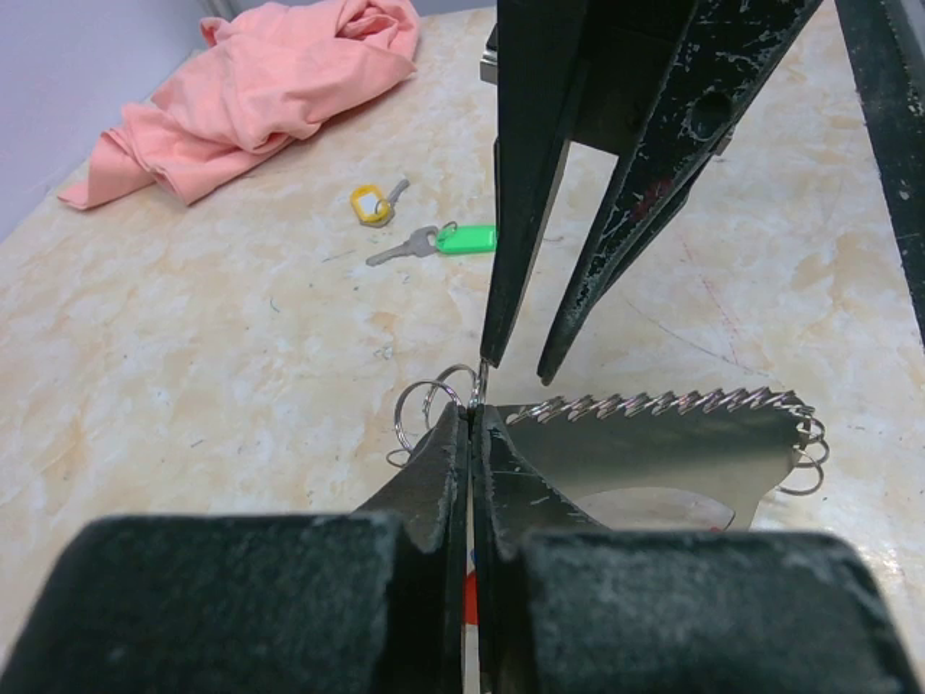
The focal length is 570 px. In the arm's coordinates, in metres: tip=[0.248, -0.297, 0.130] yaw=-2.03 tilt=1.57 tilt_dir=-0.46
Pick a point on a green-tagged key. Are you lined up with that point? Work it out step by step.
Green-tagged key: pixel (454, 239)
Going straight down, the gripper lands at: (555, 567)
Gap right in the image ≈ -0.045 m
Gap up in the image ≈ 0.209 m
Image right, in the arm's axes = (cos(yaw), sin(yaw)) = (cos(-2.03), sin(-2.03)) = (-0.443, -0.896)
Image up, in the arm's axes = (-sin(yaw), cos(yaw)) = (0.896, -0.443)
Move = gap right × image right + gap up × image up = -0.045 × (-0.443, -0.896) + 0.209 × (0.896, -0.443) = (0.207, -0.052) m
New position = tip + move = (0.248, -0.297) + (0.207, -0.052) = (0.455, -0.349) m
Length of the move = √(0.207² + (-0.052)²) = 0.213 m
Lined up (within 0.02 m)? 0.213 ≥ 0.02, so no
